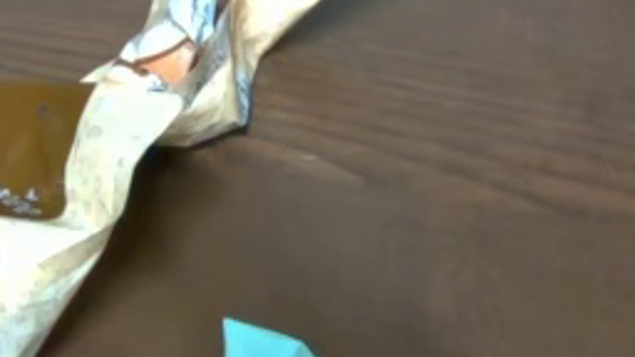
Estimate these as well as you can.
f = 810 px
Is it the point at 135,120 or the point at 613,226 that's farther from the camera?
the point at 613,226
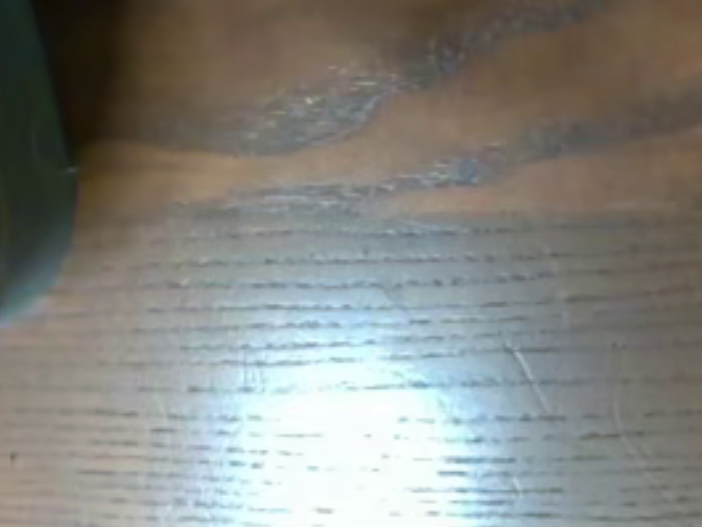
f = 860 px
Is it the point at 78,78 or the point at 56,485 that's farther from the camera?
the point at 56,485
